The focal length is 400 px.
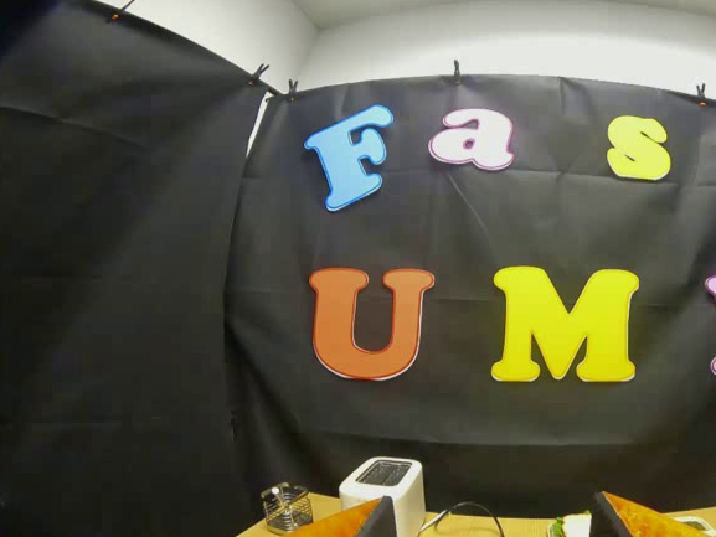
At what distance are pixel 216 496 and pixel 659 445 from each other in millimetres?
1097

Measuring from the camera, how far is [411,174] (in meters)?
1.01

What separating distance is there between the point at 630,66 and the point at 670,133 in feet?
1.21

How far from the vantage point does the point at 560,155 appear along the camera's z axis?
894mm

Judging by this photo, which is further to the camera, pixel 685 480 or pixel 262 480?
pixel 262 480

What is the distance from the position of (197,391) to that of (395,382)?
0.49 metres

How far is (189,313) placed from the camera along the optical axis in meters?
0.91

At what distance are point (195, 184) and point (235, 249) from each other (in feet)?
0.78

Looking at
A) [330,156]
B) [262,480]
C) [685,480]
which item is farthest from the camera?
[330,156]

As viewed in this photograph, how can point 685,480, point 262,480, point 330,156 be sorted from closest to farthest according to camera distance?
point 685,480, point 262,480, point 330,156

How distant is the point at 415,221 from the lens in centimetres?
96.4

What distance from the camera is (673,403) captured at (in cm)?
62.0

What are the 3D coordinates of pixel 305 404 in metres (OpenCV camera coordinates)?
(-0.146, 0.365, 0.924)

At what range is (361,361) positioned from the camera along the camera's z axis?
909mm

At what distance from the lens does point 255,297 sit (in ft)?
3.33

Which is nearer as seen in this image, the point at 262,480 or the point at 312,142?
the point at 262,480

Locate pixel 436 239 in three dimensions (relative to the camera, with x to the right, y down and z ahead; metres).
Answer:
(0.183, -0.078, 0.932)

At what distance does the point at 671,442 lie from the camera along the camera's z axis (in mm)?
596

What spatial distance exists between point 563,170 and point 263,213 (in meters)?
0.80

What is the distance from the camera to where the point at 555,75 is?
1017 mm

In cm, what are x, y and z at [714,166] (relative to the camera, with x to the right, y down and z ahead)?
(91.3, -38.1, 73.1)

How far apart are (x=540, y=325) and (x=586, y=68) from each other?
976 mm

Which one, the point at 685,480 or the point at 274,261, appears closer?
the point at 685,480
